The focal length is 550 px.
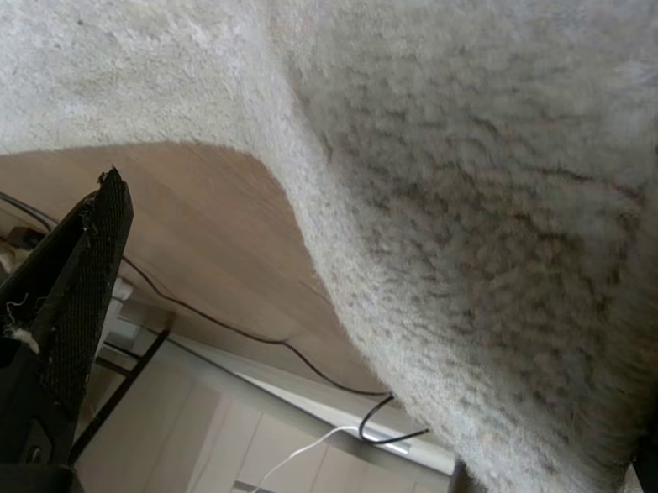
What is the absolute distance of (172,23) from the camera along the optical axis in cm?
27.7

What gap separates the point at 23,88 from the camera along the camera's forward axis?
427 mm

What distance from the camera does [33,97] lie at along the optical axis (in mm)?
437

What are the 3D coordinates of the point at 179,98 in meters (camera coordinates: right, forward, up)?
(-0.096, 0.345, 0.095)

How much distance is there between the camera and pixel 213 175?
46.1 cm

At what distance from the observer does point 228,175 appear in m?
0.451

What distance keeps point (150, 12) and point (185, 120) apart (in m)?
0.101

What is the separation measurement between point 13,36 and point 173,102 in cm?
11.9

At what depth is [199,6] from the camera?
25.7 cm

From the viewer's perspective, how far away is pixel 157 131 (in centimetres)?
40.4

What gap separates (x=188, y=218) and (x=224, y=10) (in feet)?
1.185

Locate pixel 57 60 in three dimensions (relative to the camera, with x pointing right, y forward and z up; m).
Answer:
(-0.186, 0.360, 0.128)

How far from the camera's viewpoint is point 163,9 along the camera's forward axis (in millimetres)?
269

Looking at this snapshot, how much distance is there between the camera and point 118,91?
37.1cm

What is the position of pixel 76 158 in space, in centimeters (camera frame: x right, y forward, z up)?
(-25.6, 53.7, 8.9)
